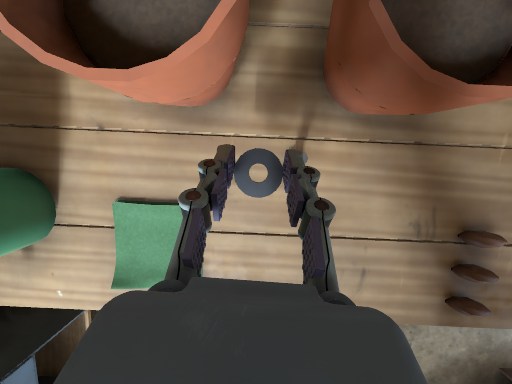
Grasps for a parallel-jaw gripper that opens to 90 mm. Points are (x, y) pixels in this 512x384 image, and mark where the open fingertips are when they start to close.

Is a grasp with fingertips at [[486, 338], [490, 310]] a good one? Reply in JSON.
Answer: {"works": false, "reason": "misses"}

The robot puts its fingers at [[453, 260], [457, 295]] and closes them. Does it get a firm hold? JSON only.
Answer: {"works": false, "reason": "finger_hits_object"}

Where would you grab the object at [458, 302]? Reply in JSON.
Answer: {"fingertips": [[461, 317], [463, 288]]}

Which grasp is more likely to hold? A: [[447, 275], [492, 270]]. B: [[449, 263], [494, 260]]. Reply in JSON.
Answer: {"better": "A", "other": "slips"}

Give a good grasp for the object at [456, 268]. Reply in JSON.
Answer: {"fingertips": [[468, 285], [469, 255]]}

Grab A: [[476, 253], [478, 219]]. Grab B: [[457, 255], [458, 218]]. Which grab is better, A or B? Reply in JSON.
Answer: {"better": "A", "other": "slips"}

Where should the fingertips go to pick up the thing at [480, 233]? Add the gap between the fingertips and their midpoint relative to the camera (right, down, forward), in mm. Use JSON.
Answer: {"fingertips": [[476, 252], [477, 220]], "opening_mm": 41, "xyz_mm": [272, 55, 233]}

